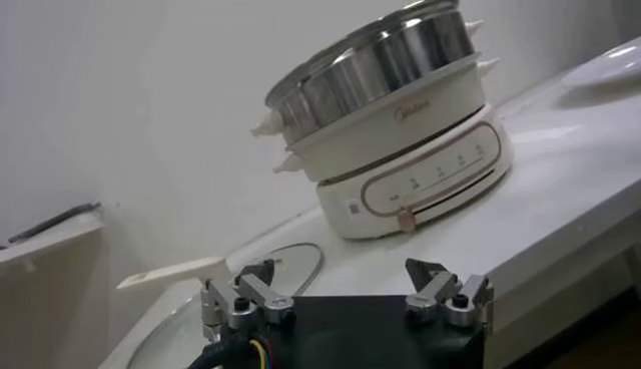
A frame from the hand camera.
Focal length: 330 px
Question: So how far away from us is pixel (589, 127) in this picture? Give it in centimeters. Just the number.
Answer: 42

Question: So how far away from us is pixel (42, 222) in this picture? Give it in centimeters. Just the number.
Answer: 77

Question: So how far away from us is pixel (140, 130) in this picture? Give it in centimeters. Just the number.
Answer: 79

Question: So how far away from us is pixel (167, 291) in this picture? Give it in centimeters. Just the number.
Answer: 77

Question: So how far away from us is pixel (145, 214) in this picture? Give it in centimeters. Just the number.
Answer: 81

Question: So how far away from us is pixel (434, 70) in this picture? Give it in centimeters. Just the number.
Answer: 35

